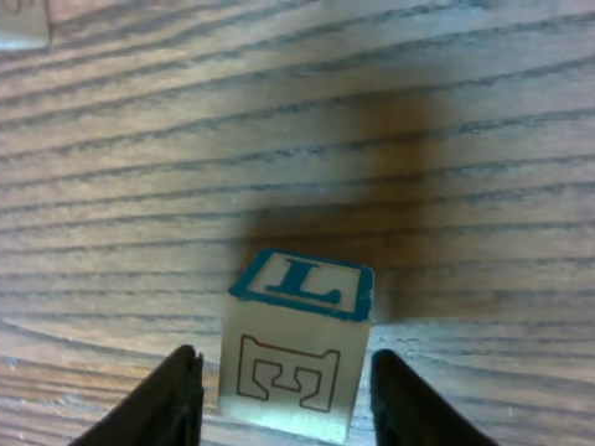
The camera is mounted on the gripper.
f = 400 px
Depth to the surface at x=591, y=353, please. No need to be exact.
0.10 metres
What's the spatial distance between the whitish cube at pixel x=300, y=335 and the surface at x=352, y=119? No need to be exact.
0.05 metres
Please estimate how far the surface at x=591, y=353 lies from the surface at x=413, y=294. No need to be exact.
0.05 metres
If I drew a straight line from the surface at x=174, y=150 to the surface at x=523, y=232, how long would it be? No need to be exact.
0.09 metres
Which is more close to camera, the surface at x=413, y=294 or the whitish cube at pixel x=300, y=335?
the whitish cube at pixel x=300, y=335
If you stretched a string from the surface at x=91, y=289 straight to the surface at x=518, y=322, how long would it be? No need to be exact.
0.12 metres
